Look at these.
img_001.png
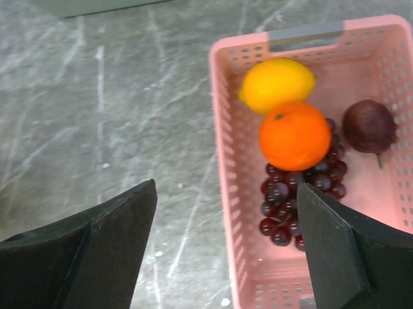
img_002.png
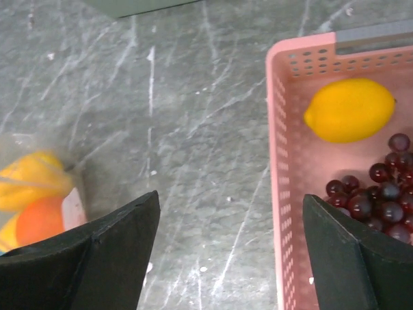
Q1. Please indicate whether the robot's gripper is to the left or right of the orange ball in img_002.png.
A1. Right

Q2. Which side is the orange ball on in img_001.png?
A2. Right

